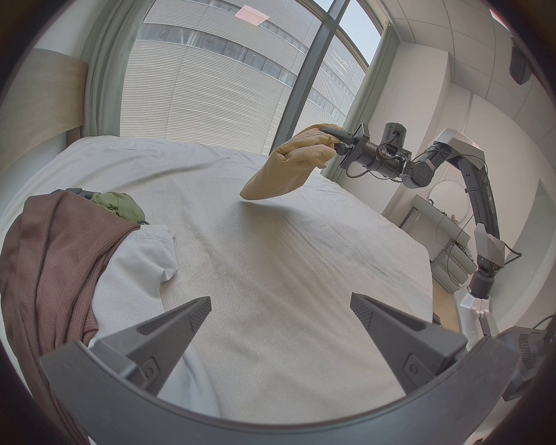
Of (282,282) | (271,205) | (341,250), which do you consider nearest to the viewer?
(282,282)

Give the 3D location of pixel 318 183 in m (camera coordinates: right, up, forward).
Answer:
(0.279, 0.275, 1.002)

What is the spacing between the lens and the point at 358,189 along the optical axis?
6.206 feet

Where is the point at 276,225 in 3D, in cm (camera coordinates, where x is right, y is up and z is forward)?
(-0.4, -0.6, 38.2)

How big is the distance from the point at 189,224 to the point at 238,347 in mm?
231

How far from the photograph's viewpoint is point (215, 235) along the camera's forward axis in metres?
0.28

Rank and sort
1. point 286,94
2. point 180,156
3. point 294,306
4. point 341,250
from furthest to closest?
point 286,94
point 180,156
point 341,250
point 294,306

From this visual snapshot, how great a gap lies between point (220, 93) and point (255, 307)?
1.34 metres

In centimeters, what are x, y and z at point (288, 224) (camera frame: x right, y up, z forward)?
(2.8, -0.4, 40.5)

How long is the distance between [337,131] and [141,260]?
413 mm

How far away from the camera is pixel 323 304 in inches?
9.24

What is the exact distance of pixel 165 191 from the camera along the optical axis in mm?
321

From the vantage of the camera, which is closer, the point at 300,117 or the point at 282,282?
the point at 282,282

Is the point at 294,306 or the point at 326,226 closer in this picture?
the point at 294,306

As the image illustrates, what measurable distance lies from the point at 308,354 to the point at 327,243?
28.6 centimetres

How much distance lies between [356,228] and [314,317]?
0.45 meters

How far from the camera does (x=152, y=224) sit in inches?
8.52

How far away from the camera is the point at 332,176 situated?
73.32 inches

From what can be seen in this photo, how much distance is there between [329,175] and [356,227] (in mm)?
1476

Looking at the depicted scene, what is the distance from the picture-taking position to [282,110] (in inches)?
48.40

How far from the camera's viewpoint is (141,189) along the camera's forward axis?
28.8 cm

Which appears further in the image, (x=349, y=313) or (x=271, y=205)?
(x=271, y=205)

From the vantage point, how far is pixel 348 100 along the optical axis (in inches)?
55.41
